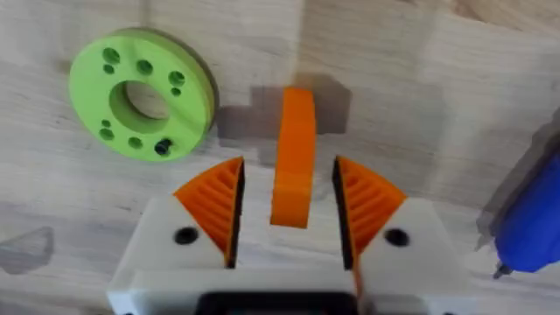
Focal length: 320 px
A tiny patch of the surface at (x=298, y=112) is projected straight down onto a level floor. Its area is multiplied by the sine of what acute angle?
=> 3 degrees
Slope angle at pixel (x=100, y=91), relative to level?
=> 3 degrees
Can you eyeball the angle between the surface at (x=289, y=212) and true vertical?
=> 72 degrees
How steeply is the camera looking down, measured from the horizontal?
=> 55 degrees
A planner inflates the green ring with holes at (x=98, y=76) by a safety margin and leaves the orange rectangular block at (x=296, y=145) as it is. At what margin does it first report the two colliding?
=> 4.5 cm
